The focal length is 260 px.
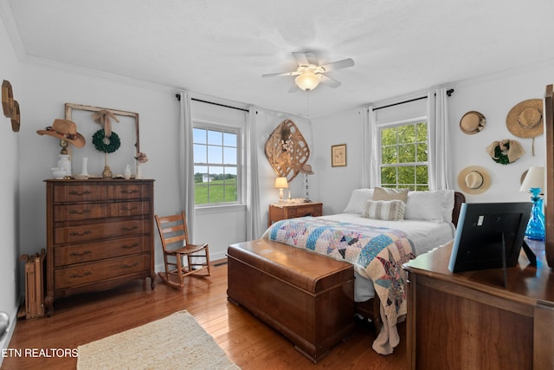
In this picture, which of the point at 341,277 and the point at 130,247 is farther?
the point at 130,247

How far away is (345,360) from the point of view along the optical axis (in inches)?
71.5

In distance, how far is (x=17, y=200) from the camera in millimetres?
2584

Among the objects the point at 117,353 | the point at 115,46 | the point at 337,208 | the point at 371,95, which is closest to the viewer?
the point at 117,353

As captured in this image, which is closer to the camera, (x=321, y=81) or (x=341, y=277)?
(x=341, y=277)

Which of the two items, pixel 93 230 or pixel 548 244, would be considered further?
pixel 93 230

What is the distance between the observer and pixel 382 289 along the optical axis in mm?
1936

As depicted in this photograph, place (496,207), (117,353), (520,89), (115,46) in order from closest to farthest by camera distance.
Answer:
(496,207)
(117,353)
(115,46)
(520,89)

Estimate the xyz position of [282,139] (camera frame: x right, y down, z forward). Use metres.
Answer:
(0.11, -0.86, 4.89)

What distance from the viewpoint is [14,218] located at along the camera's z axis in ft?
7.99

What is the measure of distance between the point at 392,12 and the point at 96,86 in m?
3.20

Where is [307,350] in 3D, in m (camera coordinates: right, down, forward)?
(0.22, 1.17, 1.85)

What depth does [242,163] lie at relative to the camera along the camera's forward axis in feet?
14.8

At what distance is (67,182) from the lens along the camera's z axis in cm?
250

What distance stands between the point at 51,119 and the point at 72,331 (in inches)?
85.5

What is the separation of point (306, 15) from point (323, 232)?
186 centimetres

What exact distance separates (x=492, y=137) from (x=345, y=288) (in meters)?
2.82

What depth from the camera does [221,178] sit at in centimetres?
431

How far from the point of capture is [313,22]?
213 cm

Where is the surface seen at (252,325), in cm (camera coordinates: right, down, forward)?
(-21, 122, 227)

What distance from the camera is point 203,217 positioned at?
4023mm

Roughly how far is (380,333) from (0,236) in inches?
115

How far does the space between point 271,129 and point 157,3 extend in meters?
3.04
